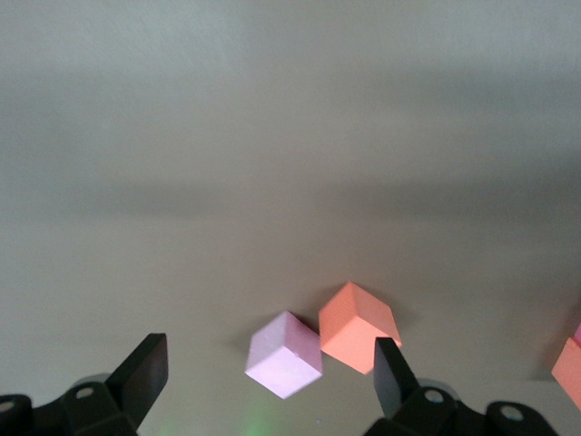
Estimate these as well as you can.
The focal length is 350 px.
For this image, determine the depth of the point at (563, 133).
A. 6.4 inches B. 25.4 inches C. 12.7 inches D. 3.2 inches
C
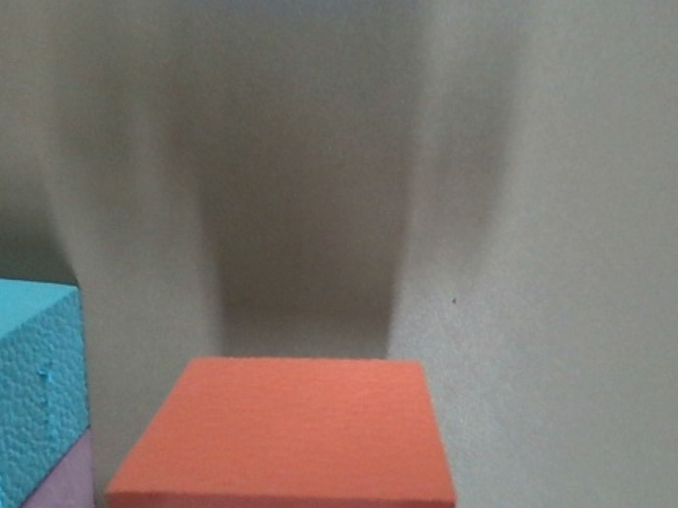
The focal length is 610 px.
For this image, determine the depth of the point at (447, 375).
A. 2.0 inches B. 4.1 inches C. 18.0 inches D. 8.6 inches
D
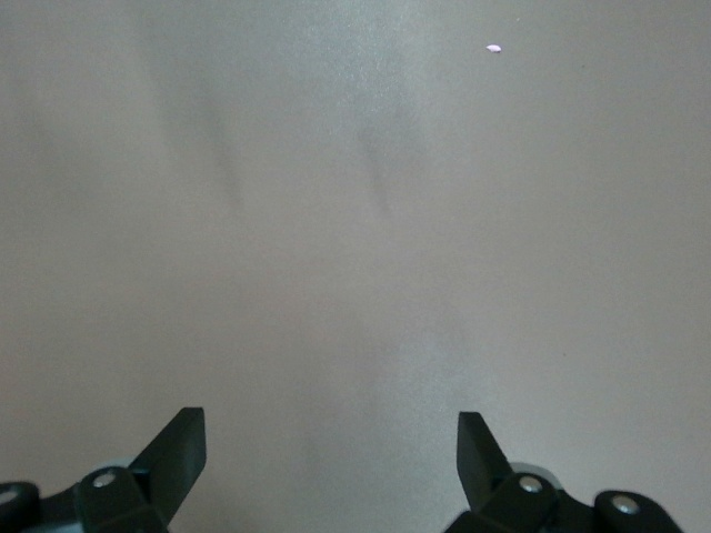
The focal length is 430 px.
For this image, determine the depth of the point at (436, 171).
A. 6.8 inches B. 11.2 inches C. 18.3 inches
B
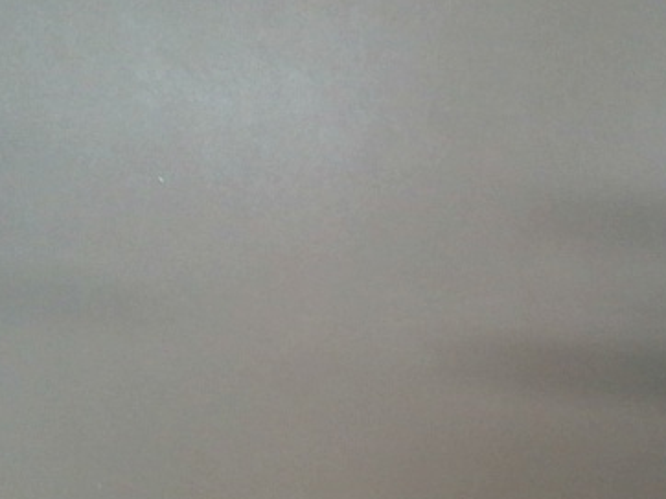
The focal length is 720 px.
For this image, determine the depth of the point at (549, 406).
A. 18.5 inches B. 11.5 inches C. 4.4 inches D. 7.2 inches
A
